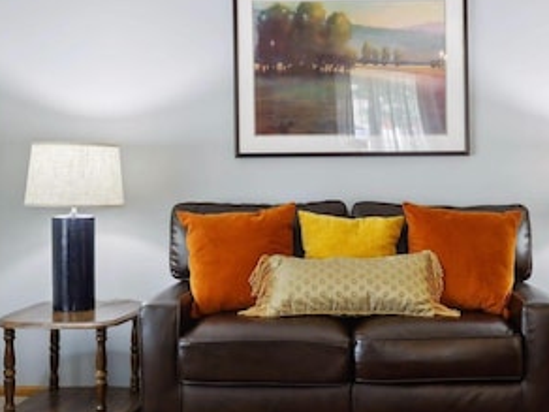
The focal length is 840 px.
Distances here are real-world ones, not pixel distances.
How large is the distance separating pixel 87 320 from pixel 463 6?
214cm

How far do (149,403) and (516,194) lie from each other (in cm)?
190

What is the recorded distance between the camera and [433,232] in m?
3.42

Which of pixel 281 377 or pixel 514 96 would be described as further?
pixel 514 96

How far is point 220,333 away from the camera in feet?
10.1

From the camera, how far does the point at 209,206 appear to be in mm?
3753

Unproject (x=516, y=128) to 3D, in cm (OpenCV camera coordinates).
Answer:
(112, -36, 384)

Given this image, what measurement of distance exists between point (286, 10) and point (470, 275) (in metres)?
1.51

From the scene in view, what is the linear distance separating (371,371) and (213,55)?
1.71 metres

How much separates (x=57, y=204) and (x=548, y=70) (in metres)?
2.25

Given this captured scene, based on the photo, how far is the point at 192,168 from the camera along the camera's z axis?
3.98m

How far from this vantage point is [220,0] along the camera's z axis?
395 centimetres

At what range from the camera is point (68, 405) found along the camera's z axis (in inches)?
140

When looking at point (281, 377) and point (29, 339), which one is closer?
point (281, 377)

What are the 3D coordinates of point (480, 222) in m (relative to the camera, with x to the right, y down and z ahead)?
(0.85, 0.07, 3.42)

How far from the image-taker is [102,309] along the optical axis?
11.5ft

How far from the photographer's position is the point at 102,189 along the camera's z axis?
3.59m

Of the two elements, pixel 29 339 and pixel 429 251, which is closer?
pixel 429 251

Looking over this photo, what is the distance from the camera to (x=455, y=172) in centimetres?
387

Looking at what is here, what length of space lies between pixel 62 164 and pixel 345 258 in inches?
47.3

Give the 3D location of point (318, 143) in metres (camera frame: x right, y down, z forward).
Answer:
(0.21, -0.29, 3.90)
